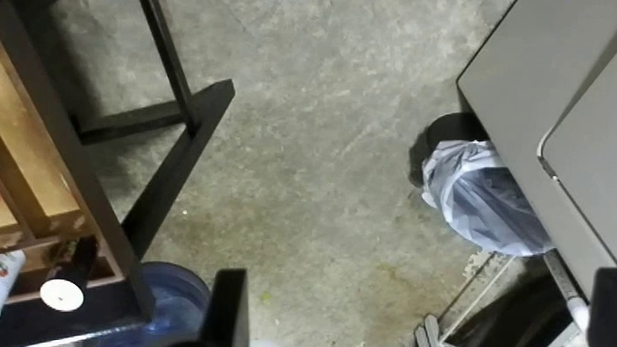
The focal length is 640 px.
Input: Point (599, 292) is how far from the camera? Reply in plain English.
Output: From the viewpoint of this photo, point (599, 292) is 15cm away.
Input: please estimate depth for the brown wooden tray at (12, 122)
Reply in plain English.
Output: The camera is separated from the brown wooden tray at (12, 122) by 65cm.
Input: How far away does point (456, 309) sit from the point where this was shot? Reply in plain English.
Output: The range from the camera to point (456, 309) is 168cm.
